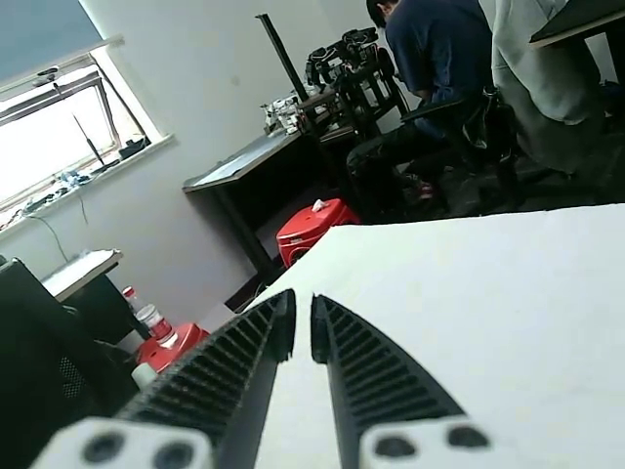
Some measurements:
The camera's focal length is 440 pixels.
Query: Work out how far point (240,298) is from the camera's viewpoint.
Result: Somewhere near 225.6cm.
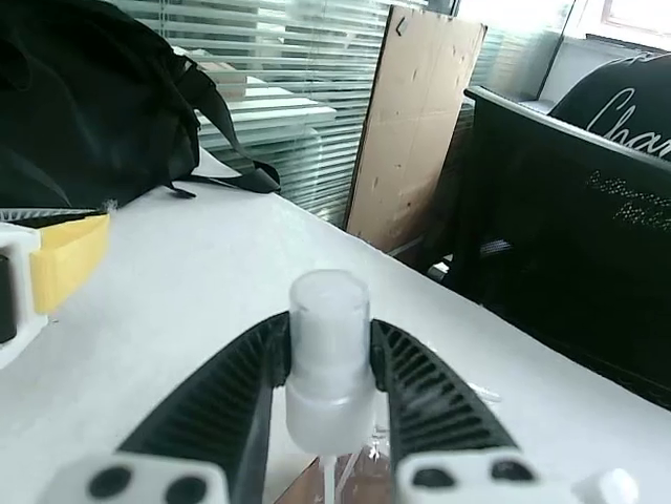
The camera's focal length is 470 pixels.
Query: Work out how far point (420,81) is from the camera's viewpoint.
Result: Somewhere near 121.5cm.
